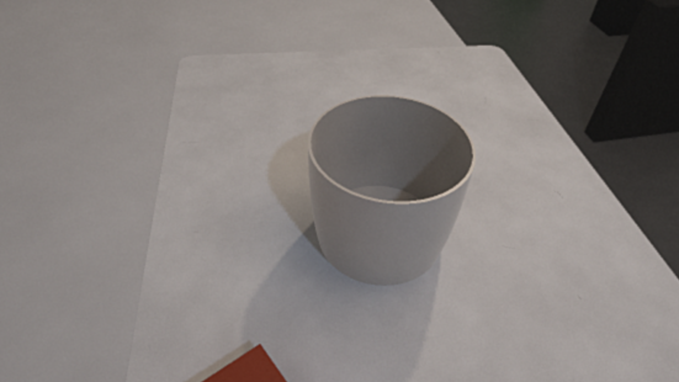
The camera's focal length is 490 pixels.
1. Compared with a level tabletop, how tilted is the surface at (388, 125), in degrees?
89
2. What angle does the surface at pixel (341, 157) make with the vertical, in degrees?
4
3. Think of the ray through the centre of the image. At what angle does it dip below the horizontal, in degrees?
45
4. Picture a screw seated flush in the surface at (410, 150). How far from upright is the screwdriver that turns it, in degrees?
86
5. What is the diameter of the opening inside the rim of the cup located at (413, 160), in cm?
9.3
